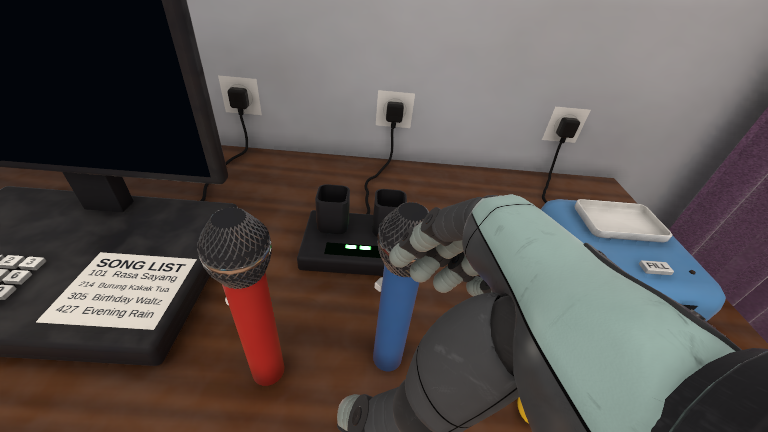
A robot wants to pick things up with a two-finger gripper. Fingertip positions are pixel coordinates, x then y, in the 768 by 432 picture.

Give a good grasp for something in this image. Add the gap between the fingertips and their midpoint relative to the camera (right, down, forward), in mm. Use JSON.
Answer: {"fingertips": [[180, 246], [288, 260]], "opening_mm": 86, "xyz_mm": [-117, 30, 267]}

